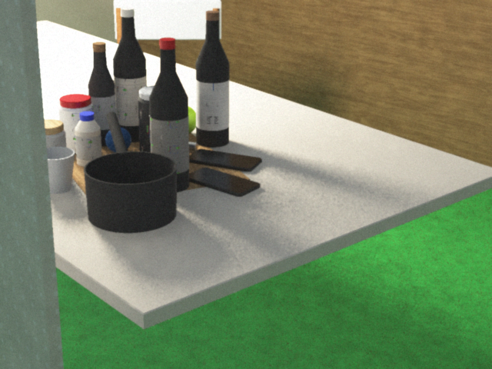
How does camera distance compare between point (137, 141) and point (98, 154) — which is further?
point (137, 141)

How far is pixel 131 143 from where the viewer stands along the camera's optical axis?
6.690 ft

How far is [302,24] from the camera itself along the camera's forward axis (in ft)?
14.682

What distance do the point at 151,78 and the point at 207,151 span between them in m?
0.664

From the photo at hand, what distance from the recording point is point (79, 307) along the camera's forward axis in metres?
2.956

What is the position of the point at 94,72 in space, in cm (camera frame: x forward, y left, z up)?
(196.7, 33.5, 24.7)

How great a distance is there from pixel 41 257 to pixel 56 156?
0.648 m

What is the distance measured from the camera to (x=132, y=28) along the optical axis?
1.972 metres

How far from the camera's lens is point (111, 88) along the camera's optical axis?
77.95 inches

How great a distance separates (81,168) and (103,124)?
0.499 ft

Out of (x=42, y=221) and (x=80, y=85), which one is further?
(x=80, y=85)

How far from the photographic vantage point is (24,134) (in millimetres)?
1121

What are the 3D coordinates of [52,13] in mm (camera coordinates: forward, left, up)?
(4846, 1053, 931)

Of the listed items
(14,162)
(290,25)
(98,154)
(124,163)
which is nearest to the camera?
(14,162)

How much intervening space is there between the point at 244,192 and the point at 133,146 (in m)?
0.379

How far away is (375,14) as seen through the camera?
4.167m

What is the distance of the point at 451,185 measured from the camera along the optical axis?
5.990 feet
